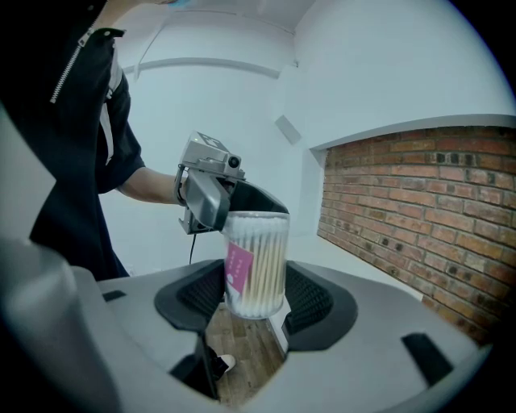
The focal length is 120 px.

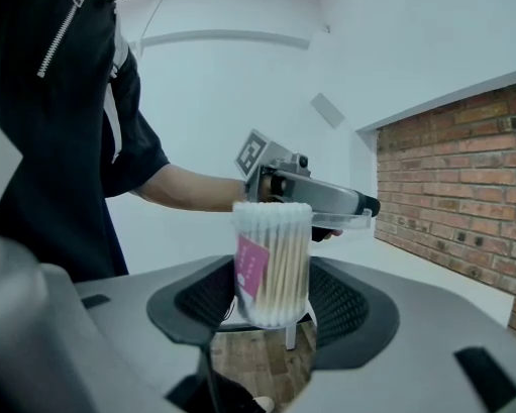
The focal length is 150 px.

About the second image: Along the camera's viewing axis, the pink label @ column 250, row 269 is 8.2cm out.
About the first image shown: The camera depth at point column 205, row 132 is 76.9cm.
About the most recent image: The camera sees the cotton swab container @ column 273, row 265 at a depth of 7.9cm.
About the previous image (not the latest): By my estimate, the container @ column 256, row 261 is 7.2cm from the camera.
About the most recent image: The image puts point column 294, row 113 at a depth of 81.1cm.
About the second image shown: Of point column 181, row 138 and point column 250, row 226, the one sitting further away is point column 181, row 138.
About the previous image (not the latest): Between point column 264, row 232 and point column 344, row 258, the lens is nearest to point column 264, row 232.
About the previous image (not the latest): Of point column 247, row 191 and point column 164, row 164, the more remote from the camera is point column 164, row 164.
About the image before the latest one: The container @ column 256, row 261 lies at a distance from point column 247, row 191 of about 11.5cm.
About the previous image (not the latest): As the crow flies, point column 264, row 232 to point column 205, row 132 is 94.5cm.
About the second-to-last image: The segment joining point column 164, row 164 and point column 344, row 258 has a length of 131.4cm.
